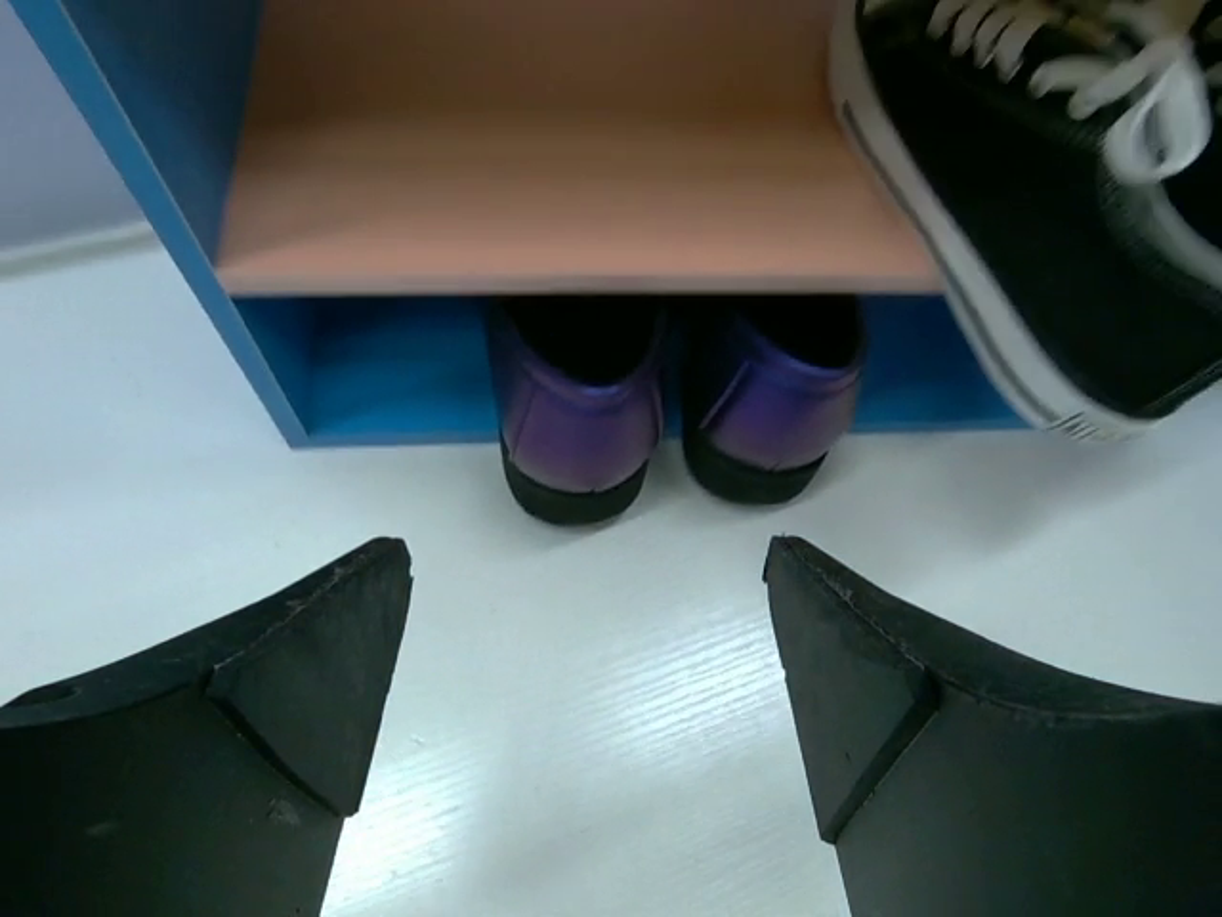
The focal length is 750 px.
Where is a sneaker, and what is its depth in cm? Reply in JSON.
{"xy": [986, 106], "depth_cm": 27.1}
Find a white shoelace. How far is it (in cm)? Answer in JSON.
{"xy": [1159, 134], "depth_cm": 23.2}
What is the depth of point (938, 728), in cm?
7.2
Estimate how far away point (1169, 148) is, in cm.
23.2
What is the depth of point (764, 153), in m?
0.323
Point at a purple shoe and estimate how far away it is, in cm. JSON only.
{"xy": [575, 358], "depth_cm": 30.7}
